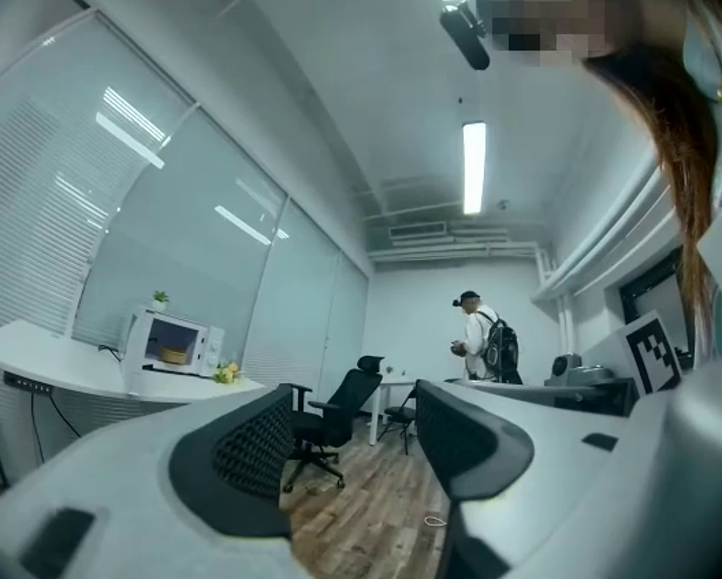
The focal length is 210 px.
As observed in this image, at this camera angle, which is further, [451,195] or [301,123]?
[451,195]

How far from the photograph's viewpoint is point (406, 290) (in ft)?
11.294

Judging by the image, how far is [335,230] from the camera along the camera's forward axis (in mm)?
2561

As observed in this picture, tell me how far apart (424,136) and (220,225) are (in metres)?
2.265

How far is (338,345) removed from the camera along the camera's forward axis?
2.605 m

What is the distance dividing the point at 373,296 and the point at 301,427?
2559 millimetres

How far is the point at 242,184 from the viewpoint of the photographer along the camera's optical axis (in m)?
1.311

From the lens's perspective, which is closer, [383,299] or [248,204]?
[248,204]

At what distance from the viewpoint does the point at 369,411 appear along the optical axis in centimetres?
303.9

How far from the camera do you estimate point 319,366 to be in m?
2.207

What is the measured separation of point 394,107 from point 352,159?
0.978 m

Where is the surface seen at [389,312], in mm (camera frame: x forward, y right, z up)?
(3393, 464, -386)

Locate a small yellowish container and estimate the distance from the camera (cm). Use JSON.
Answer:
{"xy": [174, 355], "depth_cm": 66.7}

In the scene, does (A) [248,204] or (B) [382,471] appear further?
(B) [382,471]

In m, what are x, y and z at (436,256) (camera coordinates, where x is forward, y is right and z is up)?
(3.169, 1.209, 0.517)

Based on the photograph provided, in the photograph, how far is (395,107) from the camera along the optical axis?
168.7cm

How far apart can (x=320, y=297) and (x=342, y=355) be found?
0.921 meters

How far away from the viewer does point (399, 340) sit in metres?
3.179

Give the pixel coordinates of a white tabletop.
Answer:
(45,349)
